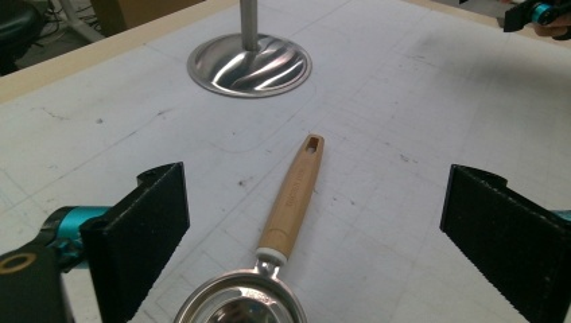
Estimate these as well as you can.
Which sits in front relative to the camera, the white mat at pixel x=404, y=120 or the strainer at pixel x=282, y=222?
strainer
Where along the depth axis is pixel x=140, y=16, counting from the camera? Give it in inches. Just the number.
56.6
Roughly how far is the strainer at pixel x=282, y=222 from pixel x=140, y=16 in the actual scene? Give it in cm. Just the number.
162.8
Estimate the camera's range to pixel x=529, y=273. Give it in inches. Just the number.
2.4
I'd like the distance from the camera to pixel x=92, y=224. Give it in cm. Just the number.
6.2
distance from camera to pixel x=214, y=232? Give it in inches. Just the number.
8.0
